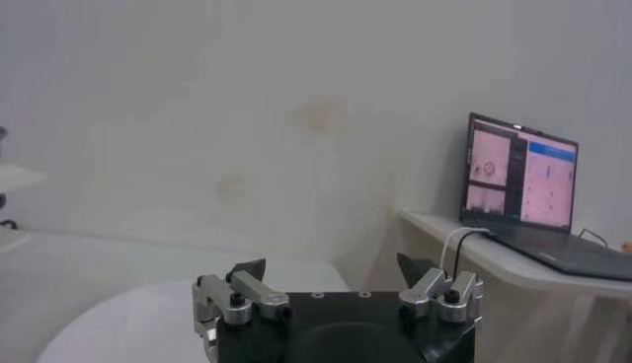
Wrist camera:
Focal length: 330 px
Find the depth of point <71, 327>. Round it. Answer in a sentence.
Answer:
The camera is 35 cm from point <71, 327>.
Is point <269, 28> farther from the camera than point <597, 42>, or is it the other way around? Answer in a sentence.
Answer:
Point <597, 42> is the farther one.
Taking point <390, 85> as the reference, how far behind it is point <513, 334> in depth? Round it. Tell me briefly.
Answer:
Approximately 21 cm.
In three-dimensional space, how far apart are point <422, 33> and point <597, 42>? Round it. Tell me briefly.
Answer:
Around 50 cm, point to point.
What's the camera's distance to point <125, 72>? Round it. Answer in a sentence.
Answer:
The camera is 60 cm from point <125, 72>.
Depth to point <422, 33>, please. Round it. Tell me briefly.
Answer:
Depth: 71 cm.
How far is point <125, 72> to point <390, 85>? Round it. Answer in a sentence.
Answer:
It comes to 53 cm.
